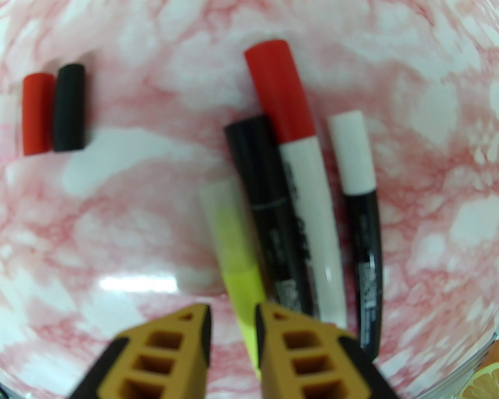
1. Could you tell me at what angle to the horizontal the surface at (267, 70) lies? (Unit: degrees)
24
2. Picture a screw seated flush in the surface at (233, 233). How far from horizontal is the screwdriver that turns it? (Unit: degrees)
74
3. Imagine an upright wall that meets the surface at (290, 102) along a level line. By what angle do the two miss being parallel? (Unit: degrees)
86
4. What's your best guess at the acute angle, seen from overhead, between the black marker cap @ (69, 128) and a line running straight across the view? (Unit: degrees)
88
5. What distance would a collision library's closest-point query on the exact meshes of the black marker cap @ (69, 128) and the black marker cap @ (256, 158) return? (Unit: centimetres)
5.7
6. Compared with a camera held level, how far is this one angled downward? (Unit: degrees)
77
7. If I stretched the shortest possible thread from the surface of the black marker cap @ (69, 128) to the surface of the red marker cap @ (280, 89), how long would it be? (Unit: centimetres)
6.6
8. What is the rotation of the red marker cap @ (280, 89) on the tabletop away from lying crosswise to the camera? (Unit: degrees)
74
